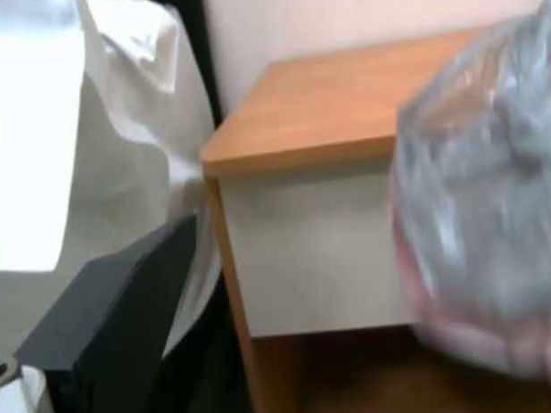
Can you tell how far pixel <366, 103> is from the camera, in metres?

0.430

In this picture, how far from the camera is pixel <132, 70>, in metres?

0.467

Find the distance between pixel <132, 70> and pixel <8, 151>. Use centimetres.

33.0

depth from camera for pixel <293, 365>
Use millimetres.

638

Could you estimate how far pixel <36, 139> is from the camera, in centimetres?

15.4

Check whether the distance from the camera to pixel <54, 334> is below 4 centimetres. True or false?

false

